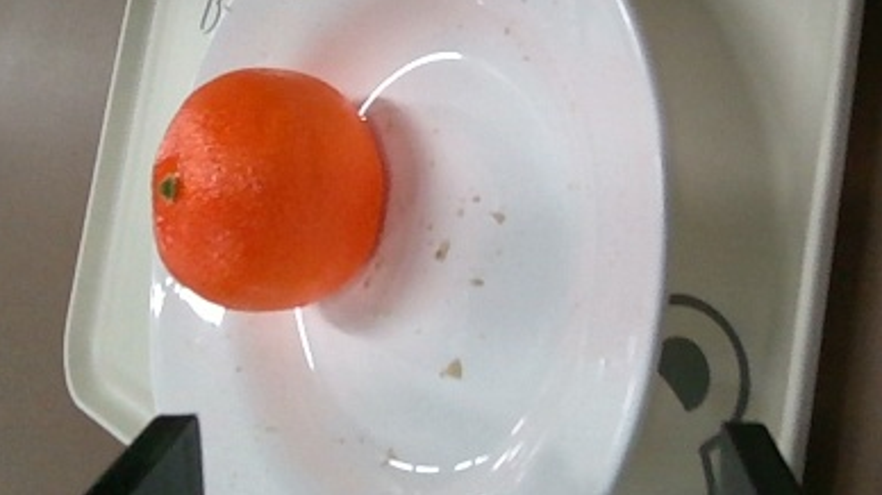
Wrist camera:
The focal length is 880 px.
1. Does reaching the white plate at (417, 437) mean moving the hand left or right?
left
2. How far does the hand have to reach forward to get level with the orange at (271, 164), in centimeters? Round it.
9
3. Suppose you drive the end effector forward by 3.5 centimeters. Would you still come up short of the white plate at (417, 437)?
Yep.
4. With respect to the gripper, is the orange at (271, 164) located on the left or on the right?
left
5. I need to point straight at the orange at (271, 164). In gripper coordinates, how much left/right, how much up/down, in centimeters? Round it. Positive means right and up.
[-6, 4]
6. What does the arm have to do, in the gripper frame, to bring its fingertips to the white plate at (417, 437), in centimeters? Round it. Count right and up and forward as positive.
[-2, -4, 9]
